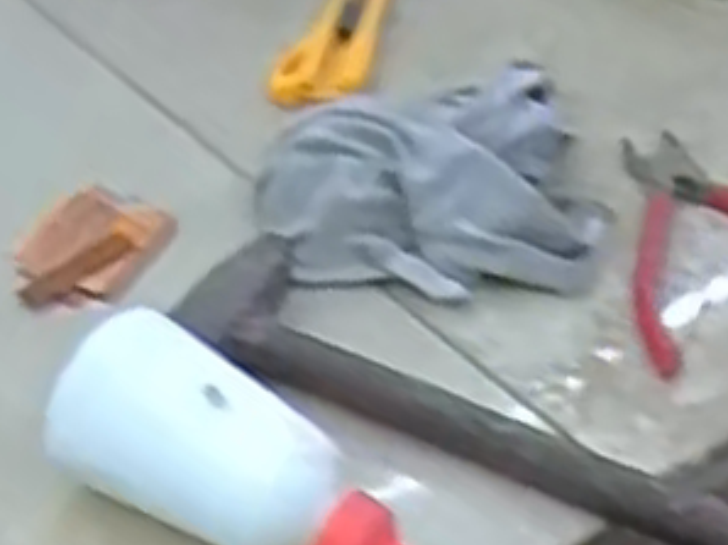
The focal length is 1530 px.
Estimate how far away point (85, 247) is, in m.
0.625
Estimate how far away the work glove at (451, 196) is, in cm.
63.1
